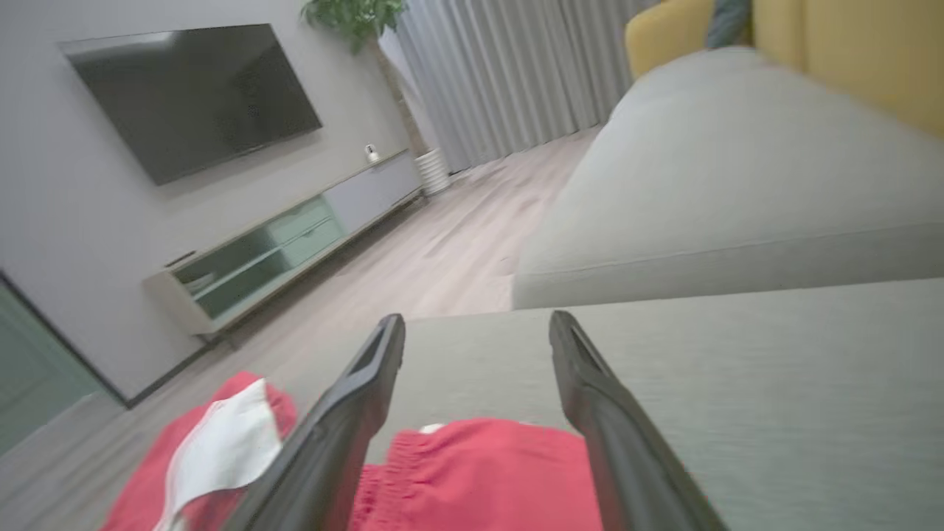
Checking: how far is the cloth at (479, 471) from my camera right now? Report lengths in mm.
167 mm
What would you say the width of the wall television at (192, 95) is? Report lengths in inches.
29.1 in
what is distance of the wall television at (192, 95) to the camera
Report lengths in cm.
197.3 cm
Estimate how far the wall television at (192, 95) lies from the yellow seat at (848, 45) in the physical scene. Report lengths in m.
2.738 m
